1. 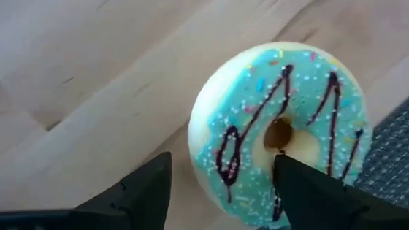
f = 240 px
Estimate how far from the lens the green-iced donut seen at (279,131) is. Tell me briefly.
0.115 metres from the camera.
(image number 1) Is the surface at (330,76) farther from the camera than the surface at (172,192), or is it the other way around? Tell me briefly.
The surface at (172,192).
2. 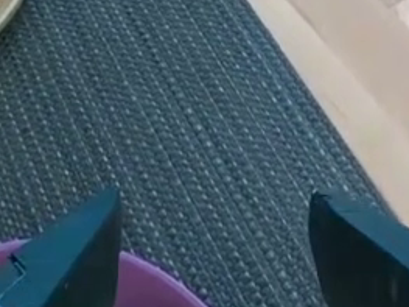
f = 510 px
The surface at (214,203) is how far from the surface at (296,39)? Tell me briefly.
Close to 0.104 metres.
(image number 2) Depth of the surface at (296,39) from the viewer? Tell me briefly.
Estimated at 0.285 metres.
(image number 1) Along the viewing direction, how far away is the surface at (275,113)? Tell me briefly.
About 0.102 metres.
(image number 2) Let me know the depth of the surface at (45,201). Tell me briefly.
Roughly 0.255 metres.
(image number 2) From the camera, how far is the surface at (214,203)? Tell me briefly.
Estimated at 0.254 metres.
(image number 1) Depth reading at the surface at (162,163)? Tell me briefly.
It's roughly 0.091 metres from the lens.
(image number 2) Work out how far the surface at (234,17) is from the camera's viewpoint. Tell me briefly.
Close to 0.290 metres.
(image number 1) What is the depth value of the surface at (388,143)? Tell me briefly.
About 0.153 metres from the camera.
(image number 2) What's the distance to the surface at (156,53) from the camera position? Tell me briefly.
About 0.282 metres from the camera.
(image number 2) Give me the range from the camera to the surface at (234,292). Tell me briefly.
Estimated at 0.240 metres.
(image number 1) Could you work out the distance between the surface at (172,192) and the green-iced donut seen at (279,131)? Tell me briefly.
~0.070 metres
